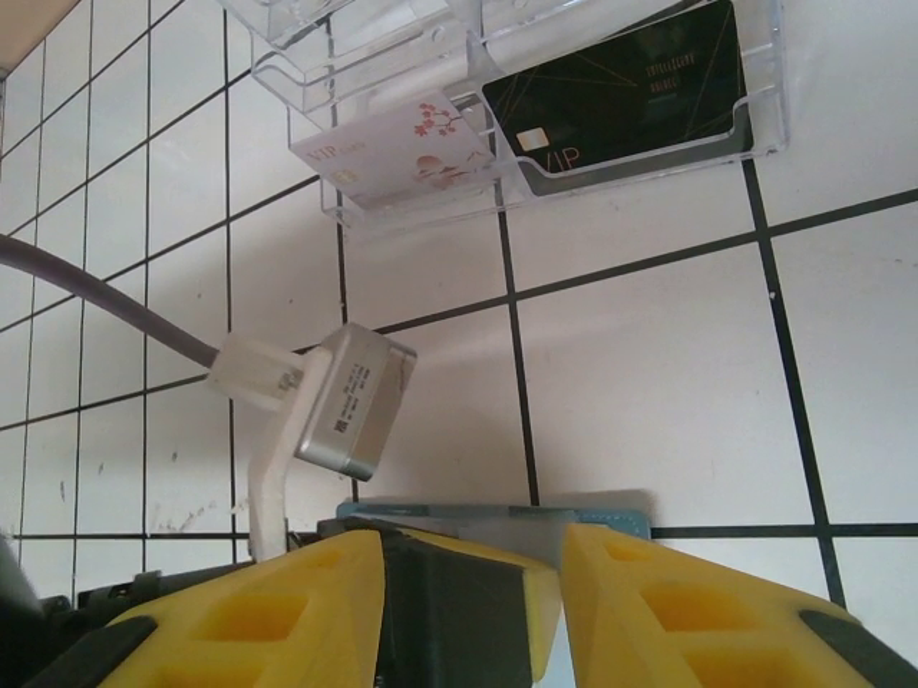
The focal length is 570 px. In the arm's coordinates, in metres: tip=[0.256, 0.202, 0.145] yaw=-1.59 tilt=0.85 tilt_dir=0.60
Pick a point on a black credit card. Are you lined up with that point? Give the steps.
Black credit card: pixel (661, 85)
Going straight down, the gripper lands at: (678, 501)
Gap right in the picture ≈ 0.017 m (as if seen from straight overhead; perspective puts the point's pixel left of the landing spot)
Gap up in the picture ≈ 0.136 m
Picture right, in the arm's axes = (cos(yaw), sin(yaw)) = (cos(-1.59), sin(-1.59)) = (-0.019, -1.000)
Picture up, in the arm's axes = (-sin(yaw), cos(yaw)) = (1.000, -0.019)
Move = gap right × picture right + gap up × picture up = 0.017 × (-0.019, -1.000) + 0.136 × (1.000, -0.019) = (0.136, -0.020) m
Goal = tip + move = (0.256, 0.202) + (0.136, -0.020) = (0.392, 0.182) m
Length of the move = √(0.136² + (-0.020)²) = 0.137 m
Lined up (within 0.02 m)? 0.137 ≥ 0.02, so no
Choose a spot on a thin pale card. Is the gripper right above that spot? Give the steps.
Thin pale card: pixel (403, 154)
Going straight down, the gripper lands at: (678, 501)
Gap right in the picture ≈ -0.088 m
Gap up in the picture ≈ 0.144 m
Picture right, in the arm's axes = (cos(yaw), sin(yaw)) = (cos(-1.59), sin(-1.59)) = (-0.019, -1.000)
Picture up, in the arm's axes = (-sin(yaw), cos(yaw)) = (1.000, -0.019)
Move = gap right × picture right + gap up × picture up = -0.088 × (-0.019, -1.000) + 0.144 × (1.000, -0.019) = (0.146, 0.085) m
Goal = tip + move = (0.256, 0.202) + (0.146, 0.085) = (0.402, 0.287) m
Length of the move = √(0.146² + 0.085²) = 0.169 m
Lined up (within 0.02 m)? 0.169 ≥ 0.02, so no
